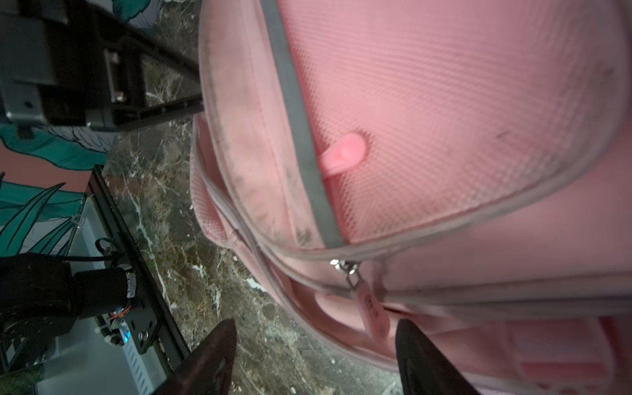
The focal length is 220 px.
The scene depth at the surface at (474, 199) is 2.5 inches.
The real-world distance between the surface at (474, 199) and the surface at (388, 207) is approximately 1.0 inches.
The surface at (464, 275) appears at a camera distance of 3.6 inches.
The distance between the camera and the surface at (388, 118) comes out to 3.2 inches.
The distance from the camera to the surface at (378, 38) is 3.3 inches.
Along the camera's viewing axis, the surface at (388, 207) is 3.1 inches out.
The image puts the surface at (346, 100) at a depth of 3.5 inches.
